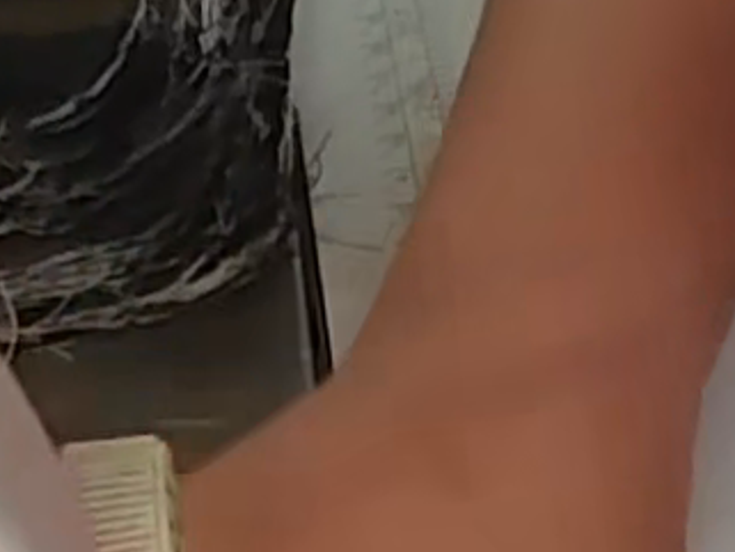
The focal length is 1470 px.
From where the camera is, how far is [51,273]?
28.6cm

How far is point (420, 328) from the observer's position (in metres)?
0.26

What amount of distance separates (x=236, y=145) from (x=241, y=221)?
2.0 cm

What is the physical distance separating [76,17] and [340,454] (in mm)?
99

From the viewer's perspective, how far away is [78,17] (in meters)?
0.28

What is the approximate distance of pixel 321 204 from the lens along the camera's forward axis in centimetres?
33.1

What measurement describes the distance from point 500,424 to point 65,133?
9.2 cm

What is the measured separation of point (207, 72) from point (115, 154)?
2.4cm

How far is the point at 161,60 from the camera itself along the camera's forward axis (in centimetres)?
27.2

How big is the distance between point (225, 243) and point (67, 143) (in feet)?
0.16

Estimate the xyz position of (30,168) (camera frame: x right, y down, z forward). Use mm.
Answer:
(-60, -19, 263)

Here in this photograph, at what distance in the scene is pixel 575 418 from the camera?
24.4 cm

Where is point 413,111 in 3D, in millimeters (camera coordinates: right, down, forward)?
(11, -40, 358)

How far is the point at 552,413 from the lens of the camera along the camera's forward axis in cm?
24.4

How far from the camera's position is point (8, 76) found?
0.881 ft

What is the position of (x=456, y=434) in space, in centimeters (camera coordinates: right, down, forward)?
(1.5, 2.5, 24.2)

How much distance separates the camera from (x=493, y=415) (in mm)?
244
